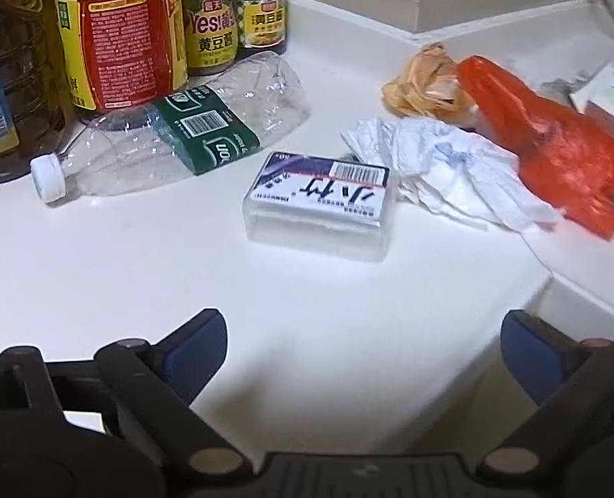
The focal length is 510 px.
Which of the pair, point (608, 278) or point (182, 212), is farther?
point (182, 212)

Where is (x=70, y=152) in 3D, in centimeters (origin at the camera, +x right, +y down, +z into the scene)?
(-19.7, -7.5, 37.9)

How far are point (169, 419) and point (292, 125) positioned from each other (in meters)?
0.361

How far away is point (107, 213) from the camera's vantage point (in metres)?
0.330

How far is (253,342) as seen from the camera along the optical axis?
0.255m

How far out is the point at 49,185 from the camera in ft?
1.035

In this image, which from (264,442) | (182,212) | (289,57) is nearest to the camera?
(264,442)

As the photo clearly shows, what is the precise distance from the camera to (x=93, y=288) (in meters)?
0.280

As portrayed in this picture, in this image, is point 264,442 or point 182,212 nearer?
point 264,442

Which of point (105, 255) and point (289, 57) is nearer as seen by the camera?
point (105, 255)

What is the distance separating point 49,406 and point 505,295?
252 millimetres

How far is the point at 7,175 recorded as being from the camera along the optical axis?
0.352m

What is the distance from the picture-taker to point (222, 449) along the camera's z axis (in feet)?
0.223

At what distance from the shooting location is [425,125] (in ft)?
1.033

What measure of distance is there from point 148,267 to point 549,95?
35.2 cm

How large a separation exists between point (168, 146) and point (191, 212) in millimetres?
67

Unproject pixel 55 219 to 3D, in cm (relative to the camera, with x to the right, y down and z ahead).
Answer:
(-17.9, -1.7, 32.6)

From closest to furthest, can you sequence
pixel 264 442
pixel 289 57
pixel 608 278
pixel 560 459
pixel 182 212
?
pixel 560 459 → pixel 264 442 → pixel 608 278 → pixel 182 212 → pixel 289 57

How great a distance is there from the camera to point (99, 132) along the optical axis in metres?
0.384

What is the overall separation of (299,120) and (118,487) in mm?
390

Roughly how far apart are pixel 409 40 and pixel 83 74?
0.294 metres

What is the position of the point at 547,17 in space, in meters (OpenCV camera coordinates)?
(0.309, -0.299, 0.549)

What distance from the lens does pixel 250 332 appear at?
25.9 cm
